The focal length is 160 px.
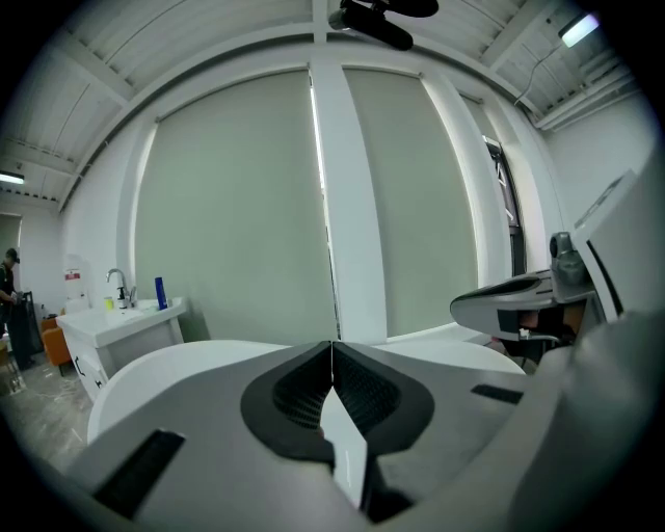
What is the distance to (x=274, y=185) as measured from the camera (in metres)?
0.785

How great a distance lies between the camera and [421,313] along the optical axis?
833mm

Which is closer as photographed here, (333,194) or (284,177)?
(333,194)

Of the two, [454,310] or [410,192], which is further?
[410,192]

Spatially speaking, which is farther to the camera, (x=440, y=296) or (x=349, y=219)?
(x=440, y=296)

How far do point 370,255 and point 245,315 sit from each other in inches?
28.97

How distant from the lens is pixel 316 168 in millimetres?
791

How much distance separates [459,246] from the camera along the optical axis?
0.830m

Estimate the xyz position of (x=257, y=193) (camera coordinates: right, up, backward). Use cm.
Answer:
(-40.7, 40.0, -78.2)

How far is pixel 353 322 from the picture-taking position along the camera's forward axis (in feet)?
2.204

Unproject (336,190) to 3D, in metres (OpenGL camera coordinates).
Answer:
(0.026, 0.340, -0.671)

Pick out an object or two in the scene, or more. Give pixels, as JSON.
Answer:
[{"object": "tap", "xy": [122, 275]}]

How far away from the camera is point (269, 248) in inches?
31.18

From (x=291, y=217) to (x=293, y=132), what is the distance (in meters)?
0.567

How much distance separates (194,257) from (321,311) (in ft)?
2.710

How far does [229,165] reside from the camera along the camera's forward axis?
2.521 ft

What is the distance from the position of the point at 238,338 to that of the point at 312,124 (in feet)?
4.534

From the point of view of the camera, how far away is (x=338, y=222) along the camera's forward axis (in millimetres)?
672
